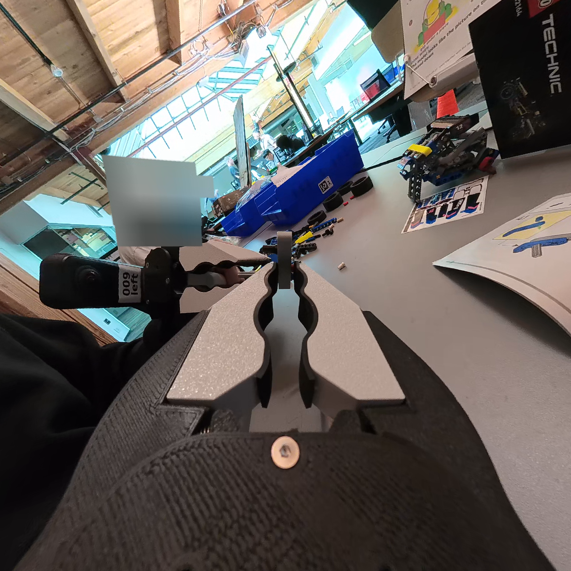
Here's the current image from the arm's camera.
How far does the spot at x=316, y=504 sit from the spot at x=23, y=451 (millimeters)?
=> about 277 millimeters
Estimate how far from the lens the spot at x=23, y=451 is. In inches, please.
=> about 7.5 inches
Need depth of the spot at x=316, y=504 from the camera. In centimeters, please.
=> about 4.3 centimeters
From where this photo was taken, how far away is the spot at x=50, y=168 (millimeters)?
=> about 4037 millimeters
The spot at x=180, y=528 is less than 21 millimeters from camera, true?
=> no
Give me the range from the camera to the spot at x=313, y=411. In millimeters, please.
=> about 176 millimeters
